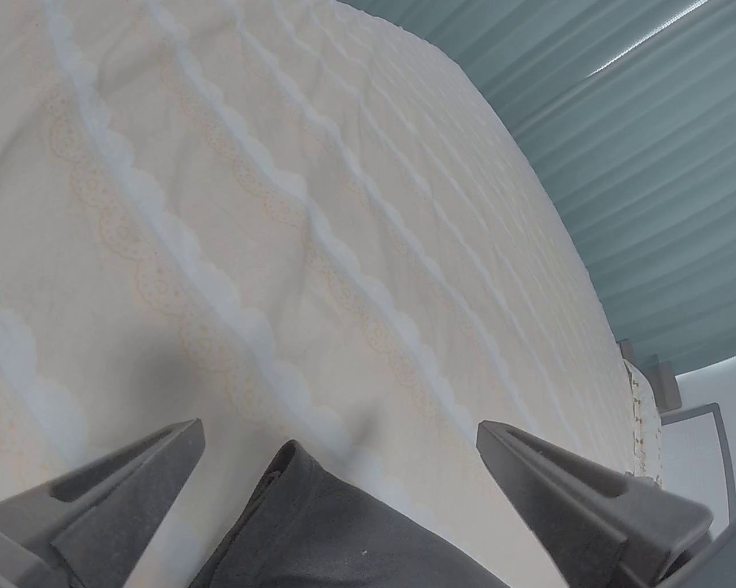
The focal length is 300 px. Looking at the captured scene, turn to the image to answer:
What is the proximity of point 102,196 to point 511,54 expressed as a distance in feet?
5.193

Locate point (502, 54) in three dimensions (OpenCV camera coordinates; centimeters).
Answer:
(62.9, -106.0, 105.0)

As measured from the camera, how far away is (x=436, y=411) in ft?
0.608

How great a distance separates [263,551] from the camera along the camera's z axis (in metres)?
0.089

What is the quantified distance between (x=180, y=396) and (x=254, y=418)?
3.1 centimetres

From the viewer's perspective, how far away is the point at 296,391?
12.7 centimetres

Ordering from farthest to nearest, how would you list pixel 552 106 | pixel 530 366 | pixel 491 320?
pixel 552 106 > pixel 530 366 > pixel 491 320

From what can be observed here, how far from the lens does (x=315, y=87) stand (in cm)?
22.7

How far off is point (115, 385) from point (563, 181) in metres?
1.619

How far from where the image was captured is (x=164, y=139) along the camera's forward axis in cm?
12.1

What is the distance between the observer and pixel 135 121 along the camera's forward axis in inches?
4.39

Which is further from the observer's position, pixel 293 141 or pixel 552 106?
pixel 552 106

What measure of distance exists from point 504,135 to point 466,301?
2.699ft

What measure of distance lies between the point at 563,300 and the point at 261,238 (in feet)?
1.935

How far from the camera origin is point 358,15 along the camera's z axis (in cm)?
40.0

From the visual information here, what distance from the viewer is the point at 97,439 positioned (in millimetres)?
69

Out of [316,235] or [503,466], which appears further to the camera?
[316,235]

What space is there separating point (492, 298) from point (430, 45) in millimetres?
856

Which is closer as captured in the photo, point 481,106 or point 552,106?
point 481,106

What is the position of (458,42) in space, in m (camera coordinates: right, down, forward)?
(0.453, -1.165, 1.105)

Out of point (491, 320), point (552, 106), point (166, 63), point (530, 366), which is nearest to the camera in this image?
point (166, 63)

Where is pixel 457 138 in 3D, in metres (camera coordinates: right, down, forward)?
(0.147, -0.245, 0.436)

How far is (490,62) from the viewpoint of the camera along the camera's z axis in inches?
43.10
